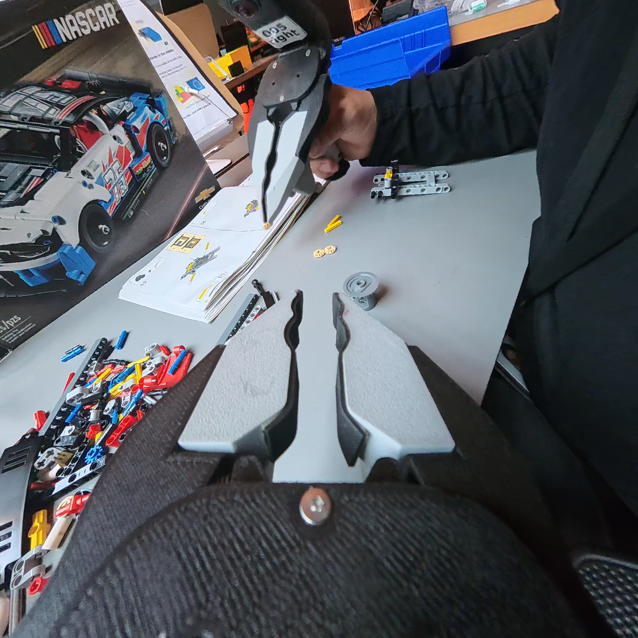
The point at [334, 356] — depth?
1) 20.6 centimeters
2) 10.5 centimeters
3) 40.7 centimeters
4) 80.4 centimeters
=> 1) 20.6 centimeters
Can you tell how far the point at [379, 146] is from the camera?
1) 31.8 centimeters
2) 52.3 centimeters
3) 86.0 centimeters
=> 1) 31.8 centimeters
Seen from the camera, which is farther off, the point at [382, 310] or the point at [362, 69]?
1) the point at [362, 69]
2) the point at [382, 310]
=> 1) the point at [362, 69]
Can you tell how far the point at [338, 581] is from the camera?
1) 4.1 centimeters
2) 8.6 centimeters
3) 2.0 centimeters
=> 1) 4.1 centimeters
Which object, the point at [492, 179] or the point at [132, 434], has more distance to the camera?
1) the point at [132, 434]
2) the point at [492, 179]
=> 2) the point at [492, 179]
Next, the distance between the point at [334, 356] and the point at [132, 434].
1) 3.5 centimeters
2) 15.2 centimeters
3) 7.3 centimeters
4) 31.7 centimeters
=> 2) 15.2 centimeters
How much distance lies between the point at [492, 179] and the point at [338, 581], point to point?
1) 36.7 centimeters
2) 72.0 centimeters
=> 1) 36.7 centimeters
